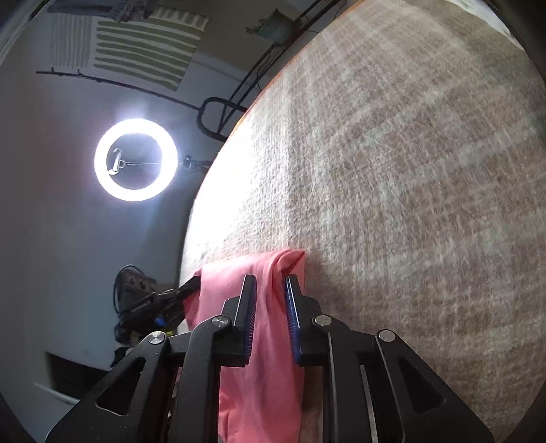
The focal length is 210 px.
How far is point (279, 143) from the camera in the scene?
0.267 metres

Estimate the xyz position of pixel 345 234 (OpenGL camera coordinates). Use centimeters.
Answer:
(5.5, -0.5, -14.4)

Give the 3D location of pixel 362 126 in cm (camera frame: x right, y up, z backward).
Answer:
(7.9, 8.4, -14.8)

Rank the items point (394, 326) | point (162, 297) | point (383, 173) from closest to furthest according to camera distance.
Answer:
1. point (394, 326)
2. point (383, 173)
3. point (162, 297)

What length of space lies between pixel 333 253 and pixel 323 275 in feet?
0.062

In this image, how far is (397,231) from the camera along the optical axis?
109 millimetres

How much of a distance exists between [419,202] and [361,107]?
10.6cm

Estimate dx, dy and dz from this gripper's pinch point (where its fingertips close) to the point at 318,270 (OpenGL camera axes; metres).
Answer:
(0.038, 0.003, -0.029)

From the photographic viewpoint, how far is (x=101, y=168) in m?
0.460

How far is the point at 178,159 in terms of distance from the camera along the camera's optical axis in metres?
0.585

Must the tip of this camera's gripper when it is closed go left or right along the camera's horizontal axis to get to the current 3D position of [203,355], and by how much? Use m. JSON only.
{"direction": "left", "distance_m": 0.022}

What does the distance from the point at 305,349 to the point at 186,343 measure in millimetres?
44

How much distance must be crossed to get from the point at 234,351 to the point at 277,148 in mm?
256

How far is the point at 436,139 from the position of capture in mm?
92

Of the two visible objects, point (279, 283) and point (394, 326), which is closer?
point (394, 326)

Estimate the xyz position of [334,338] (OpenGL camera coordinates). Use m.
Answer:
(0.024, -0.040, -0.065)

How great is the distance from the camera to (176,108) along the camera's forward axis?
99.7cm

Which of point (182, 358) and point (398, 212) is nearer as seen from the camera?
point (182, 358)

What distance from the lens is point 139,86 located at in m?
0.768

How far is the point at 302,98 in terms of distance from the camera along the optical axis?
0.242m

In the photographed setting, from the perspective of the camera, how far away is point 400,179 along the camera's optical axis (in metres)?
0.113

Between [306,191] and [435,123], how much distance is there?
13.0 cm

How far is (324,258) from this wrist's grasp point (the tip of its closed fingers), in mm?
52

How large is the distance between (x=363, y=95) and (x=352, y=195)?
0.102 meters

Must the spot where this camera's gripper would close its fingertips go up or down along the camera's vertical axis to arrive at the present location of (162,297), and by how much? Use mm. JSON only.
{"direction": "down", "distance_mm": 64}

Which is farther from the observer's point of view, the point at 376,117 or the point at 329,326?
the point at 376,117

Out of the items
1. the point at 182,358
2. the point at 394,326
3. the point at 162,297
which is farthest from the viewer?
the point at 162,297
